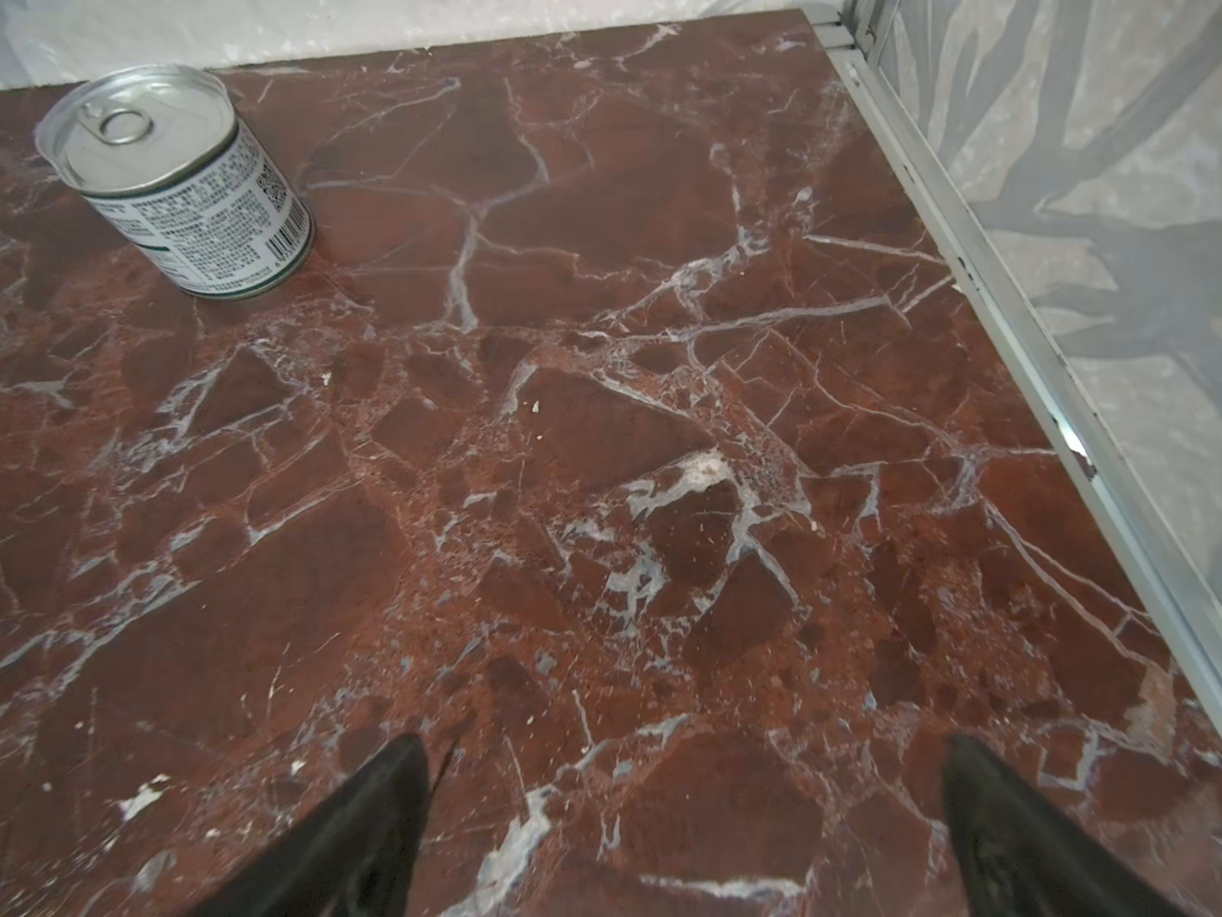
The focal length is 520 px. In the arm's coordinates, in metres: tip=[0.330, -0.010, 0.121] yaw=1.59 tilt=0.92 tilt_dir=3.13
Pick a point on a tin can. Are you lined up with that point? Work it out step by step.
Tin can: at (176, 178)
Going straight down, the gripper lands at: (674, 739)
Gap right in the picture ≈ -0.212 m
Gap up in the picture ≈ 0.195 m
Picture right, in the arm's axes = (cos(yaw), sin(yaw)) = (cos(1.59), sin(1.59)) = (-0.019, 1.000)
Picture up, in the arm's axes = (-sin(yaw), cos(yaw)) = (-1.000, -0.019)
Move = gap right · picture right + gap up · picture up = -0.212 · (-0.019, 1.000) + 0.195 · (-1.000, -0.019) = (-0.191, -0.216) m
New position = tip + move = (0.330, -0.010) + (-0.191, -0.216) = (0.139, -0.226) m
Distance to move = √((-0.191)² + (-0.216)²) = 0.288 m
Lined up (within 0.02 m)? 0.288 ≥ 0.02, so no
